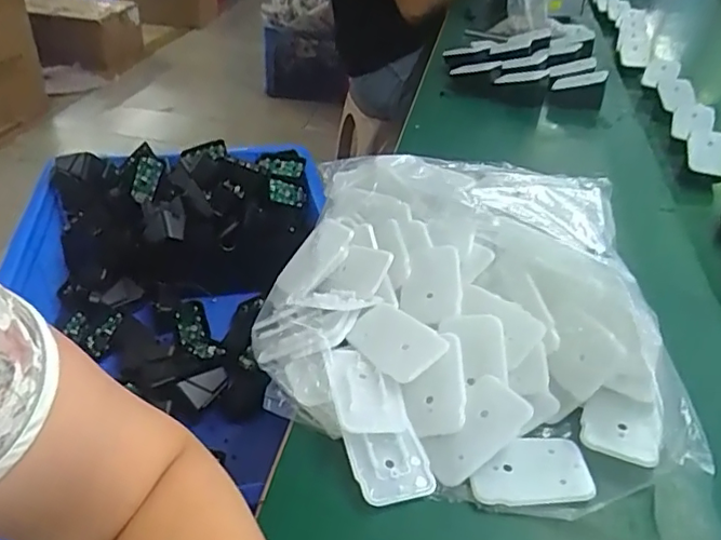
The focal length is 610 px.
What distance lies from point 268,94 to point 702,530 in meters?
2.184

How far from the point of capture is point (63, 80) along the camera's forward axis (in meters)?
2.227

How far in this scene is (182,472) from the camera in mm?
291

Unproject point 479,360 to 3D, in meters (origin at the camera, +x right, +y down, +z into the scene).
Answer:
(0.076, 0.058, 0.397)

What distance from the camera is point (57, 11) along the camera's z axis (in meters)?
2.167

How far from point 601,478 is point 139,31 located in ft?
7.688

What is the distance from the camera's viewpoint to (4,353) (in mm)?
218

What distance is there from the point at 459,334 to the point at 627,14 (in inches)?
34.28

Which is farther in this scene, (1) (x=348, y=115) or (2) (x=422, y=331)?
(1) (x=348, y=115)

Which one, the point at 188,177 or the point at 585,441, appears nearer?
the point at 585,441

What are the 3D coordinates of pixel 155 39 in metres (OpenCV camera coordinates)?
(-0.789, -0.885, 2.329)

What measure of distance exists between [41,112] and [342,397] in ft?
5.733

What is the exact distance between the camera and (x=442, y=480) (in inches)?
14.00

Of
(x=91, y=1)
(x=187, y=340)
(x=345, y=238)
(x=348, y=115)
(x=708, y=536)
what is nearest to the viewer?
(x=708, y=536)

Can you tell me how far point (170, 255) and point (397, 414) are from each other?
0.514m

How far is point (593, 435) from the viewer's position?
14.60 inches

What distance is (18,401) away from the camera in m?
0.222

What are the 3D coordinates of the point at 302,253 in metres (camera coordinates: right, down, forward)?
(-0.045, -0.013, 0.472)

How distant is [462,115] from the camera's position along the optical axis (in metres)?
0.886

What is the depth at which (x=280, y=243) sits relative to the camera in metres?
0.789

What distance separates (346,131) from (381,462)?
51.36 inches

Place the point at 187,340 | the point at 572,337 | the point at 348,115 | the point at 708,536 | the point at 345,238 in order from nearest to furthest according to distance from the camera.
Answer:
1. the point at 708,536
2. the point at 572,337
3. the point at 345,238
4. the point at 187,340
5. the point at 348,115

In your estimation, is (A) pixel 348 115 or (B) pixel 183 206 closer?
(B) pixel 183 206
